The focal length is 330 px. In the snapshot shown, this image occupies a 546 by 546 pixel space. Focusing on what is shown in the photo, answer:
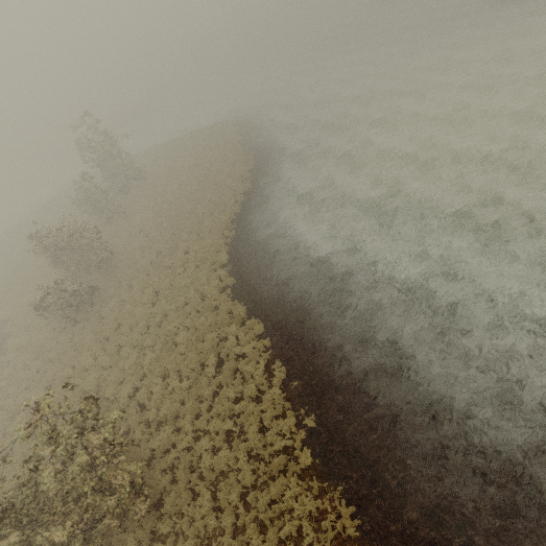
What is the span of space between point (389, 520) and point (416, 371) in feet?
14.8

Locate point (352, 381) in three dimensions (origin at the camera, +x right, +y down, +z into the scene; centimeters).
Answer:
(297, 397, 1222)

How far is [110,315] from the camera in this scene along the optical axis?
21.2 meters

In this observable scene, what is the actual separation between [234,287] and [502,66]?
2797cm

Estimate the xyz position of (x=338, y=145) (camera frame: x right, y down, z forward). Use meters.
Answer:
(5.36, -10.27, 26.23)

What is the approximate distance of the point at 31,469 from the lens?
905cm

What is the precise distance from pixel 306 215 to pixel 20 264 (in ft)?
91.3

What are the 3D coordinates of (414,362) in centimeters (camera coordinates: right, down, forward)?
(515, 321, 1178)

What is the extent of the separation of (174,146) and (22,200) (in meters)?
30.1

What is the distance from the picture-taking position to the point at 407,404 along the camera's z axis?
430 inches

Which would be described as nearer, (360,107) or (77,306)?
(77,306)

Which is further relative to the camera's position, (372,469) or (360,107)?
(360,107)

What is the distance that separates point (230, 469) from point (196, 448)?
1541mm

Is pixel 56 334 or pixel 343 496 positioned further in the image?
pixel 56 334

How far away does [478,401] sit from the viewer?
10.1m

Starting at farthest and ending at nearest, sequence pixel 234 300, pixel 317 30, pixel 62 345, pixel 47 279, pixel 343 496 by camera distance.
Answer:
pixel 317 30, pixel 47 279, pixel 62 345, pixel 234 300, pixel 343 496

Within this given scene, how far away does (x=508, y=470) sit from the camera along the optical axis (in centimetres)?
873

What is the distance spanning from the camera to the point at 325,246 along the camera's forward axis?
59.7 ft

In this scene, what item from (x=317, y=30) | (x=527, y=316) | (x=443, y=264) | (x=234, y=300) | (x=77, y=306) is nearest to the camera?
(x=527, y=316)

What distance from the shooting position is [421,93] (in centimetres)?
2744

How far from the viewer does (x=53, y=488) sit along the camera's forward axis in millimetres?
9301
